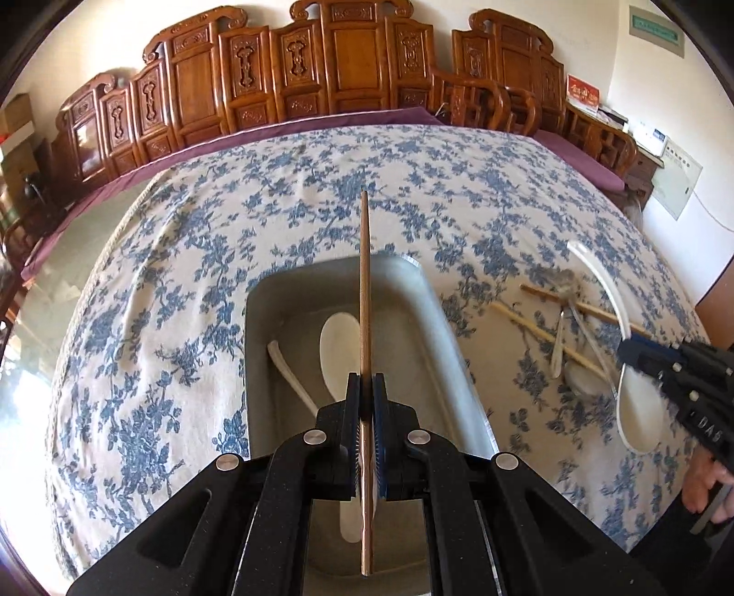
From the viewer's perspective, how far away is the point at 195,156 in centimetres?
79.6

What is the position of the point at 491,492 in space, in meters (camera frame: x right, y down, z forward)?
(0.034, 0.050, 0.061)

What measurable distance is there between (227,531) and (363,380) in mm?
82

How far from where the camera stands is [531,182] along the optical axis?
1.287 ft

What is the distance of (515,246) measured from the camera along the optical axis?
0.937 feet

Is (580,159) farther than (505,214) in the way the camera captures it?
Yes

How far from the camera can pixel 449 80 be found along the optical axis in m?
0.758

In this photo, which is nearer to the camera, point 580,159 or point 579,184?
point 579,184

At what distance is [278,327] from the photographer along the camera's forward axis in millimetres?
216

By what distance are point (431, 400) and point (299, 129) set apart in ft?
3.343

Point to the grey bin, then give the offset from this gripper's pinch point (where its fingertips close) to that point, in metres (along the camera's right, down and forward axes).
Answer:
(294, 294), offset (-0.054, -0.048, 0.075)

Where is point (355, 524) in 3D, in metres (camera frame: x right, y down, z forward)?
(-0.007, 0.126, 0.133)

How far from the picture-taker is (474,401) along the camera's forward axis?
135 mm

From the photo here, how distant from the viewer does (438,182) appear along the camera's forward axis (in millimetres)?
366

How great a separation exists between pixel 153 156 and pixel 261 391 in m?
1.406

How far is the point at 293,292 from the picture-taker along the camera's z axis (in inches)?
8.06

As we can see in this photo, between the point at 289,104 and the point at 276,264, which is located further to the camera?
the point at 289,104

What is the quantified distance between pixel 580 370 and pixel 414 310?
0.534ft

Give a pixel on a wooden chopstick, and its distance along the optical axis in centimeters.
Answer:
[365,275], 15.1 centimeters
